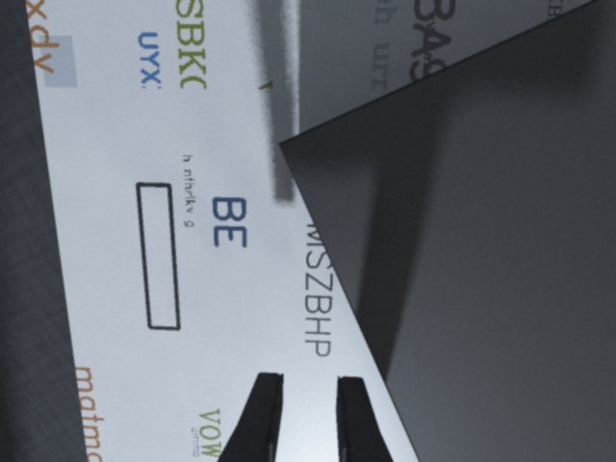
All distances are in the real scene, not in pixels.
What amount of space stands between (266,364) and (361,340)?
0.05m

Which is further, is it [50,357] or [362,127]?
[50,357]

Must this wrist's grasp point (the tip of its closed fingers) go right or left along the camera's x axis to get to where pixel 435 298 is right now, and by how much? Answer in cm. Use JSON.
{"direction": "right", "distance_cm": 3.3}

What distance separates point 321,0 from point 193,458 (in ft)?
0.72

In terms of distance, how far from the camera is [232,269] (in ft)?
0.56

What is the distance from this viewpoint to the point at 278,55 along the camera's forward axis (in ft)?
0.49

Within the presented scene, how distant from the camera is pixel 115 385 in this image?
0.619 ft

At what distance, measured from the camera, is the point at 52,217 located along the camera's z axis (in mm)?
173

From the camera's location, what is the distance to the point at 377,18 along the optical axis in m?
0.14

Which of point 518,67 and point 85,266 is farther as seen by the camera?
point 85,266

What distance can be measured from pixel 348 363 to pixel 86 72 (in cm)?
17.0

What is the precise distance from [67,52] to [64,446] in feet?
0.64

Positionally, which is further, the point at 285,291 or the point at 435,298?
the point at 285,291

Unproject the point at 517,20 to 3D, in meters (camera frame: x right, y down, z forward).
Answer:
(0.079, -0.079, 0.143)

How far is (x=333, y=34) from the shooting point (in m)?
0.15

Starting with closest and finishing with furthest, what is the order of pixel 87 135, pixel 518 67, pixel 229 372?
pixel 518 67 → pixel 87 135 → pixel 229 372

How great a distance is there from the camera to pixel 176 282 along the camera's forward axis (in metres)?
0.17

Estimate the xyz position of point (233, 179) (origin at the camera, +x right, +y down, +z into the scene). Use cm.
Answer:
(-3.2, -2.2, 16.2)

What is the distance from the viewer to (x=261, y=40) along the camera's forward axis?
14.9 centimetres

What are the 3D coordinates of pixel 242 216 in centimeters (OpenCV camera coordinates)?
(-2.9, -0.7, 16.6)

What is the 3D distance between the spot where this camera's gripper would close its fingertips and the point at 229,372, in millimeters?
70

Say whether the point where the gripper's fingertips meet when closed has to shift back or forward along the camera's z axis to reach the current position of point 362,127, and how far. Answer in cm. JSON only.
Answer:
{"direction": "back", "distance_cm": 3.5}

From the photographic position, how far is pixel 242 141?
15.8 centimetres

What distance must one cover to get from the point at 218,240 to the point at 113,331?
0.07m

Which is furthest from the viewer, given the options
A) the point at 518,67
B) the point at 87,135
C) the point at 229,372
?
the point at 229,372

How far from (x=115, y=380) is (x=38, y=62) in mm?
148

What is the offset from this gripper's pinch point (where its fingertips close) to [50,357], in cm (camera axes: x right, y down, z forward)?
(-12.9, 1.0, 6.4)
